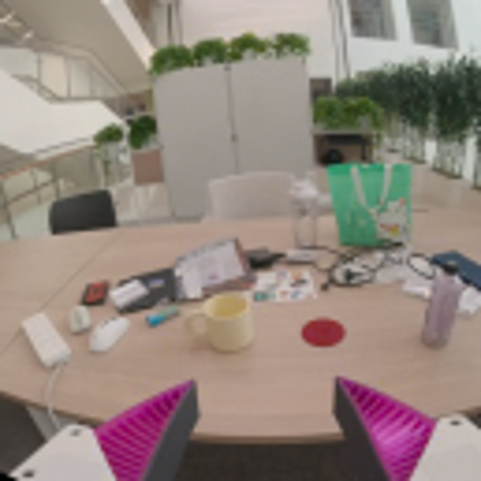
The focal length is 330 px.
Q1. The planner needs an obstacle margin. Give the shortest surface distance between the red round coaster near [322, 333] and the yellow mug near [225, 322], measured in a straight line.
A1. roughly 9.9 cm

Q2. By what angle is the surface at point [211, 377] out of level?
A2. roughly 0°

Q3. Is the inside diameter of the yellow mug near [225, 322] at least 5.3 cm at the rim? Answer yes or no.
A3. yes

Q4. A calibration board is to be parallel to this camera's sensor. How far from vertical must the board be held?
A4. roughly 22°

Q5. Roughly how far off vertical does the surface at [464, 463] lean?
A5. roughly 70°

